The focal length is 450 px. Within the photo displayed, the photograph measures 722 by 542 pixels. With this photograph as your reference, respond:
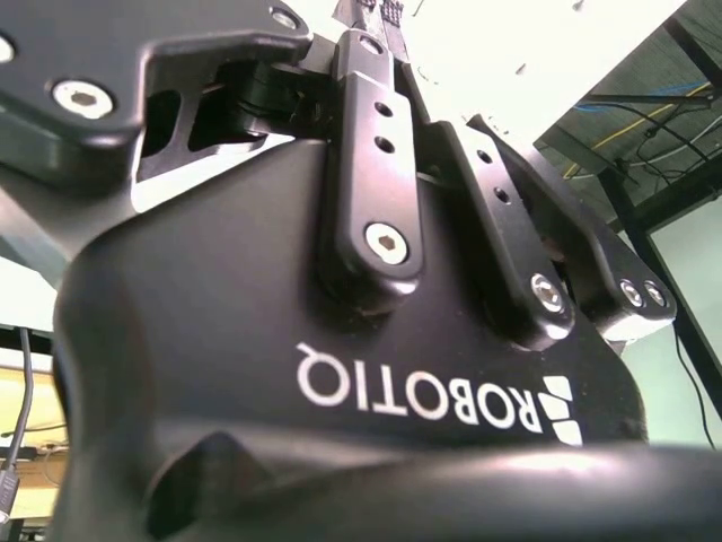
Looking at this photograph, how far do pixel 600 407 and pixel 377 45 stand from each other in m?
0.112

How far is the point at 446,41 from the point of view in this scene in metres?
0.233

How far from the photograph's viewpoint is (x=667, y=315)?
10.9cm

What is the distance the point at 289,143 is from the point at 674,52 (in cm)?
134.3

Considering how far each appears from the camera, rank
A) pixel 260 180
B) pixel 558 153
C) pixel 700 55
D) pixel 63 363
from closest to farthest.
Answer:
pixel 63 363 < pixel 260 180 < pixel 700 55 < pixel 558 153

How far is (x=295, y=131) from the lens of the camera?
13.1 cm

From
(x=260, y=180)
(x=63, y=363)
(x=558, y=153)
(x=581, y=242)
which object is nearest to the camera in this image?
(x=63, y=363)

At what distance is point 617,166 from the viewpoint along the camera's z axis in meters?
1.364

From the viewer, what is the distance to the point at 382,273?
0.071m

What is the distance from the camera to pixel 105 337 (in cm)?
5.9

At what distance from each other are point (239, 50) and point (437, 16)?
157mm

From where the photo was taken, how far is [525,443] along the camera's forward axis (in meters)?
0.074

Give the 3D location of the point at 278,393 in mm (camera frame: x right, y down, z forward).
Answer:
(-11, 17, 60)

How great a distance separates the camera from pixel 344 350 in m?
0.069

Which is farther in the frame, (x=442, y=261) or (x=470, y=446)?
(x=442, y=261)

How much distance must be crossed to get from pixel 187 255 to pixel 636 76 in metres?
1.366

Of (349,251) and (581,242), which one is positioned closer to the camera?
(349,251)

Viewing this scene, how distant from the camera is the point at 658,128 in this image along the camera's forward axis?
4.120ft

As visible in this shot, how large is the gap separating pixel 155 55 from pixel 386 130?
49 mm

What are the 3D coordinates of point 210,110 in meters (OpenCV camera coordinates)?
(-0.040, -0.043, 0.121)

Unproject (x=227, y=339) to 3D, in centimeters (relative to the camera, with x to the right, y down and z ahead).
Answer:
(-1.8, 1.0, 6.2)

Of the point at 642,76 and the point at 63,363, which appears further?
the point at 642,76

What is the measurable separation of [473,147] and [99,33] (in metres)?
0.083
